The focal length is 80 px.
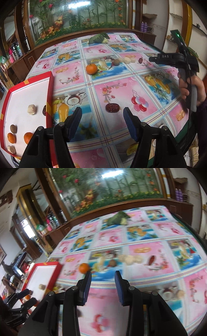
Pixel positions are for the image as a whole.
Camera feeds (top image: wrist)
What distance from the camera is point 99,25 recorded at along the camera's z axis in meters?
1.048

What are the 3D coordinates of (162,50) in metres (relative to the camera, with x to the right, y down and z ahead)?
(1.048, -0.635, 0.981)

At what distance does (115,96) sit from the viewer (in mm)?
187

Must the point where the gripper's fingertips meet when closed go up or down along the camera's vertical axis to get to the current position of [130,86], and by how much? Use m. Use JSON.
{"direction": "up", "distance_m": 0.039}

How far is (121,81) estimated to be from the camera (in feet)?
0.722

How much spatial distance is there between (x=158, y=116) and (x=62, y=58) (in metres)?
0.438

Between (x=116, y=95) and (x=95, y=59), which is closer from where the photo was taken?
(x=116, y=95)

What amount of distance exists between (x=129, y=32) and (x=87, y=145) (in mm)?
779

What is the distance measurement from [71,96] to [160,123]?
0.725ft

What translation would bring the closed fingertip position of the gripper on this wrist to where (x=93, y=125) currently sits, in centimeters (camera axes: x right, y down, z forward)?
(-1.9, 4.0, 1.2)

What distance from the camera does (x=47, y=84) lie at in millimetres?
216

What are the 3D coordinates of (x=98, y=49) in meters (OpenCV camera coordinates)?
(-0.023, -0.193, 0.376)

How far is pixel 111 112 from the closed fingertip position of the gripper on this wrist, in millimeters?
39

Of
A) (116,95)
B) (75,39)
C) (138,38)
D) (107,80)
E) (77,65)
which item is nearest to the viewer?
(116,95)

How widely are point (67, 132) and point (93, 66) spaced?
0.648 feet

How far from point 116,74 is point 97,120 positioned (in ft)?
0.493

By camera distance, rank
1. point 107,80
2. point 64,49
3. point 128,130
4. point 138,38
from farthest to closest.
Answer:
point 138,38 > point 64,49 > point 107,80 > point 128,130

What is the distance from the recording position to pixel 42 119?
5.51 inches

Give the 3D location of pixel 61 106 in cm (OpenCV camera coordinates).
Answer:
(-10.1, 4.7, 17.2)

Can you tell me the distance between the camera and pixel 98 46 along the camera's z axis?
0.409 meters

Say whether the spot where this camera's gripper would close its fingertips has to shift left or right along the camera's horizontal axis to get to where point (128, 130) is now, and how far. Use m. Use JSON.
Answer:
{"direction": "right", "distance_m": 0.049}

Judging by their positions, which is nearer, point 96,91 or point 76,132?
point 76,132

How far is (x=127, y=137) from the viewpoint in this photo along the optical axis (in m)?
0.123

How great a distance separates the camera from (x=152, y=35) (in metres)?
1.150

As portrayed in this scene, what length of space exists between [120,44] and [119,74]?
29.7 centimetres

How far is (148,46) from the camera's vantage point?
45.5 centimetres

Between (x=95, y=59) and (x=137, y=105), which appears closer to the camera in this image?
(x=137, y=105)
